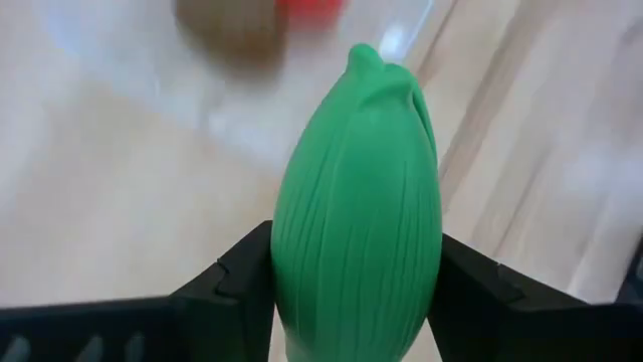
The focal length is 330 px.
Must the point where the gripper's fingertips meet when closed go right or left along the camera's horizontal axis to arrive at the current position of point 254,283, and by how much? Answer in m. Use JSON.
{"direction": "left", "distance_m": 0.025}

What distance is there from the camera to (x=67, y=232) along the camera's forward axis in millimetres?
190

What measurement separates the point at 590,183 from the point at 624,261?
0.232 ft

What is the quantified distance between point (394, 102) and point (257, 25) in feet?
0.563

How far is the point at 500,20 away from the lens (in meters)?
0.242

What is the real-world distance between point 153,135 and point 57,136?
5.3 centimetres

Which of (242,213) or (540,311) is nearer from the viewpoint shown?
(540,311)

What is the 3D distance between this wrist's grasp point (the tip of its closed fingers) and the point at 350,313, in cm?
3.7

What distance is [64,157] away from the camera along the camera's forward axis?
0.624 feet

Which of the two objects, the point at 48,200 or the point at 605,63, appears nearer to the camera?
the point at 48,200

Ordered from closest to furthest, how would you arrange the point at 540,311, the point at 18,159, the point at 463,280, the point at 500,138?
the point at 540,311 < the point at 463,280 < the point at 18,159 < the point at 500,138

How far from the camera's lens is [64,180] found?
0.190 meters

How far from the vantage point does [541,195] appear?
0.246m

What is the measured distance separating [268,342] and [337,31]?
202 millimetres

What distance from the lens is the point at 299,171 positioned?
0.255ft

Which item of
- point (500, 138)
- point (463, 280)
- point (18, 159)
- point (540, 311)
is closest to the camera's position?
point (540, 311)

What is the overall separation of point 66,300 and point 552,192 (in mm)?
338

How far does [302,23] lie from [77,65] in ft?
0.459

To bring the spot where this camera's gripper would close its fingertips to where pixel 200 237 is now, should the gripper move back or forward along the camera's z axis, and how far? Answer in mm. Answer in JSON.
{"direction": "forward", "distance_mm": 93}

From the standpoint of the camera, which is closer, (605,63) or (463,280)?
(463,280)

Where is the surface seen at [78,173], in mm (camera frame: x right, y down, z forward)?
(-146, -6, 191)

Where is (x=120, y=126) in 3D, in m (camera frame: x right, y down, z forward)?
(-0.124, -0.035, 0.196)

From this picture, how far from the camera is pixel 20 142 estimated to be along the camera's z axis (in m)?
0.186

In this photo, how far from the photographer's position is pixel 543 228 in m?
0.246

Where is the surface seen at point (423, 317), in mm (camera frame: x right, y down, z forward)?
(25, 33, 81)

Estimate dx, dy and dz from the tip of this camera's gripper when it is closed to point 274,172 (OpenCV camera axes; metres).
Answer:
(-0.042, -0.027, 0.102)

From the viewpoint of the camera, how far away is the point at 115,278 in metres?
0.194
